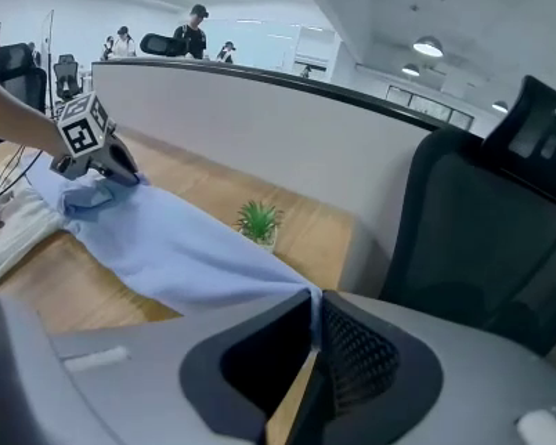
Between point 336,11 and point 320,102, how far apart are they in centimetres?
337.4

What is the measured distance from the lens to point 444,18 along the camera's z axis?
197.3 cm

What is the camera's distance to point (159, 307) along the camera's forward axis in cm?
24.3

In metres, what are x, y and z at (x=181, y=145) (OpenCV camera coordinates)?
(-0.304, -0.227, 0.610)

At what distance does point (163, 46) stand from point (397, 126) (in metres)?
1.508

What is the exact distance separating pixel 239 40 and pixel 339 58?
2591mm

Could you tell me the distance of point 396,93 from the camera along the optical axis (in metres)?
4.672

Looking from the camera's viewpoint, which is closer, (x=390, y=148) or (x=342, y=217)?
(x=390, y=148)

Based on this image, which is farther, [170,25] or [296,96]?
[170,25]

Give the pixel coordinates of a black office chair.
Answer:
[527,219]

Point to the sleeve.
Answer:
[174, 245]

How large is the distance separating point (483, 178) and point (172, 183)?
613mm

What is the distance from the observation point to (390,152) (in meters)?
0.361

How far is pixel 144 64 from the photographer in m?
0.525

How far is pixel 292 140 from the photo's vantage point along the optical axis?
0.444m

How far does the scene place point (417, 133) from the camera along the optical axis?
0.318m

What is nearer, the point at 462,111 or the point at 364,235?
the point at 364,235

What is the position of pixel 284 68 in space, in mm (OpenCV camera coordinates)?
(17, -3620, 4182)

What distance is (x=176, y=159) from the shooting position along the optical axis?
0.553 metres
